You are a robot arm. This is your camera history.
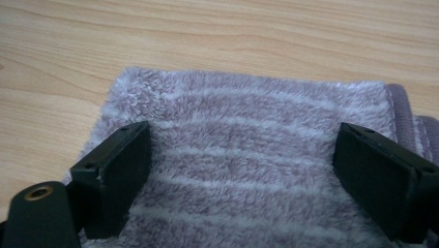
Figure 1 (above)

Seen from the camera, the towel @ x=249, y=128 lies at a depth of 10.1 cm.
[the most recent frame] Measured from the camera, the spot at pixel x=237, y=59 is 14.0 cm away.
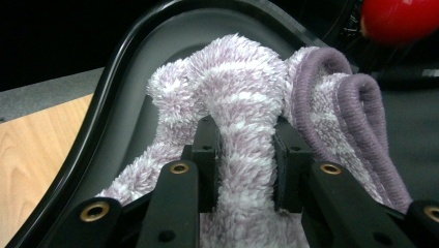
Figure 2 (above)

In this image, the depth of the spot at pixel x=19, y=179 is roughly 27.8 cm.
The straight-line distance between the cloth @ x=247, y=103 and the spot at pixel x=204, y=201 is 4.2 cm.
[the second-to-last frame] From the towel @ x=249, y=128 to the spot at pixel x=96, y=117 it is 8.0 cm.
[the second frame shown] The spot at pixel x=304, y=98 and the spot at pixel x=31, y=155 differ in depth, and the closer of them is the spot at pixel x=304, y=98.
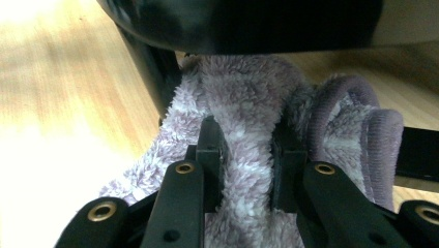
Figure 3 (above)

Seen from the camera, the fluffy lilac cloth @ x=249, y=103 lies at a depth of 9.3 cm.
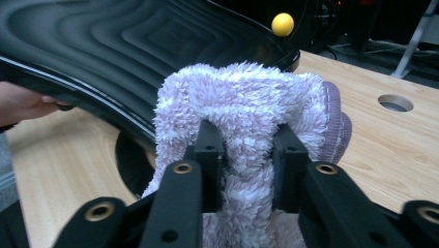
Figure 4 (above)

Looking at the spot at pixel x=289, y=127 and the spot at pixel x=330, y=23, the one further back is the spot at pixel x=330, y=23.
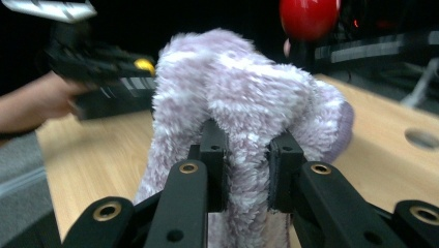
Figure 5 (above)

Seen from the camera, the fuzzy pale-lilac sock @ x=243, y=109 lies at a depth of 9.2 cm.
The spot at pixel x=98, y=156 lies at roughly 38.7 cm from the camera.
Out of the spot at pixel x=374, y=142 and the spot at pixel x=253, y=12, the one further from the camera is the spot at pixel x=253, y=12.
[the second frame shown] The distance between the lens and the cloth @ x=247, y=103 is 9.4 cm.
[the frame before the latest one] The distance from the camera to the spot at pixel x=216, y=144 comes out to 8.0 cm.
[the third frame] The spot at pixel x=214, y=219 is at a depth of 8.1 cm.
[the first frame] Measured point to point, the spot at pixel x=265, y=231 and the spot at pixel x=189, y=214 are 3.0 cm apart.
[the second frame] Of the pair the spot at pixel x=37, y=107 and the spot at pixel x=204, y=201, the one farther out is the spot at pixel x=37, y=107.
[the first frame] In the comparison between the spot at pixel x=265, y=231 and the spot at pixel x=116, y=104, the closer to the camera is the spot at pixel x=265, y=231.
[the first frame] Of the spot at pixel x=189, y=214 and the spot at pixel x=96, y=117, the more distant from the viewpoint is the spot at pixel x=96, y=117.
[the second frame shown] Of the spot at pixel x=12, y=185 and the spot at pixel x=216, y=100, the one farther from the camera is the spot at pixel x=12, y=185.
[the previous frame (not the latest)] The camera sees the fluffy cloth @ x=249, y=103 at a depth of 9.3 cm.
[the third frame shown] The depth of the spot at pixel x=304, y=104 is 9.8 cm.
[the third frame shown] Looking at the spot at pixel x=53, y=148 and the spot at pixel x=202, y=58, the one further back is the spot at pixel x=53, y=148.
